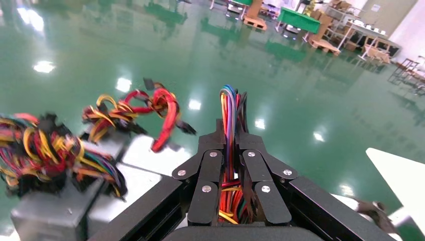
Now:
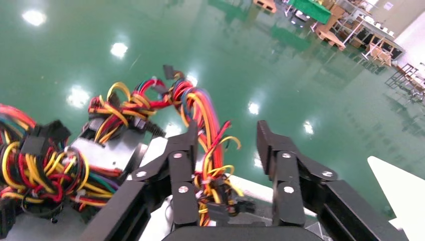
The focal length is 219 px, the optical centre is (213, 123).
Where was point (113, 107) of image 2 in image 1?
[101, 113]
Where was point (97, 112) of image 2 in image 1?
[89, 118]
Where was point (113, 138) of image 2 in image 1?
[104, 138]
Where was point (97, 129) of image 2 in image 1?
[90, 131]
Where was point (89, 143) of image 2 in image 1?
[87, 143]
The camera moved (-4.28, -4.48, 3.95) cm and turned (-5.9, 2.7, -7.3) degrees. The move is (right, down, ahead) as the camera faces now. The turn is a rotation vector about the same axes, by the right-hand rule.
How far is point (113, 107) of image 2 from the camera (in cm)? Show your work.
Same point in image 1: (101, 113)
Lens distortion: small
Corrected for the turn = (101, 113) rotated by (5.9, -2.7, 7.3) degrees = (90, 74)
Disparity in y = 74 - 107 = -33 px
Pixels from centre = 74 - 123 = -49 px
Depth = (focal length × move down - pixels from centre × move ahead) / disparity = (219 × (-4.48) - (-49) × 3.95) / (-33) = (-981.12 - (-193.55)) / (-33) = -787.57 / (-33) = 23.9 cm
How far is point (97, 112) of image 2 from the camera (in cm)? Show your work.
Same point in image 1: (89, 118)
Lens distortion: small
Corrected for the turn = (89, 118) rotated by (5.9, -2.7, 7.3) degrees = (77, 78)
Disparity in y = 78 - 112 = -34 px
Pixels from centre = 78 - 123 = -45 px
Depth = (focal length × move down - pixels from centre × move ahead) / disparity = (219 × (-4.48) - (-45) × 3.95) / (-34) = (-981.12 - (-177.75)) / (-34) = -803.37 / (-34) = 23.6 cm
